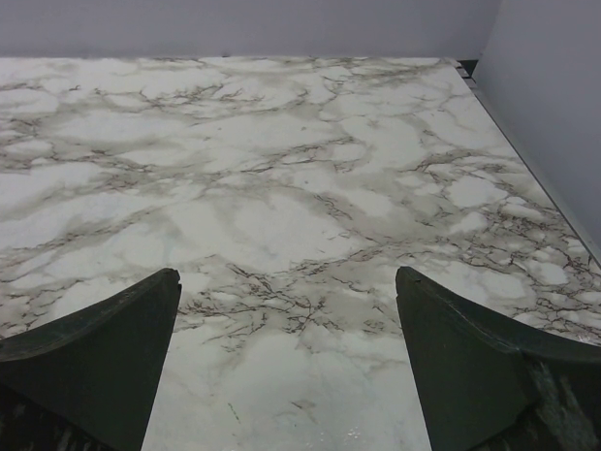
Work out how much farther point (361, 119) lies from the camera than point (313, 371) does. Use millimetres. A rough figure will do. about 188 mm
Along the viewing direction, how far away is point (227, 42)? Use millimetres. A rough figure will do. about 507 mm
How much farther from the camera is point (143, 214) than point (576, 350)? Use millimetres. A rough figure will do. about 252 mm
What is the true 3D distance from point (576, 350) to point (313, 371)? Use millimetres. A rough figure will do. about 190 mm
